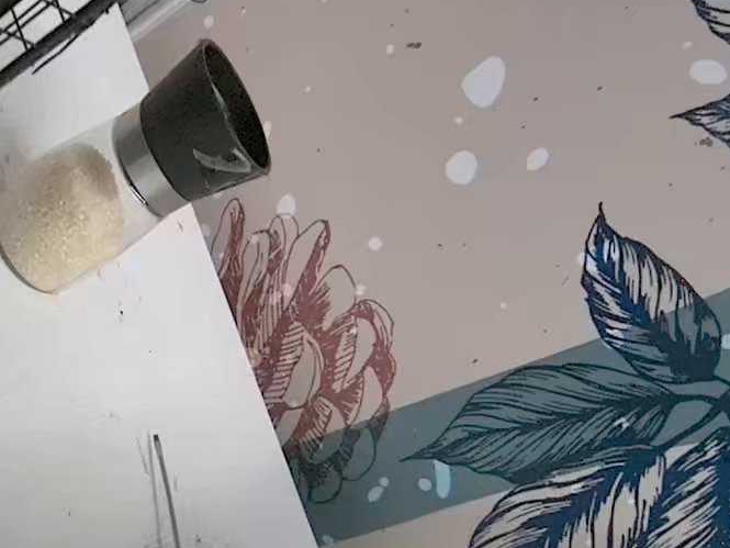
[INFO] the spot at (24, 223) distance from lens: 33.4 cm
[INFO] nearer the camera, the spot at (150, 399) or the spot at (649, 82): the spot at (150, 399)
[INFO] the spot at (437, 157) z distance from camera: 66.4 cm
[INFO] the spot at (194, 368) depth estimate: 50.5 cm
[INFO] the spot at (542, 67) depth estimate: 65.2 cm
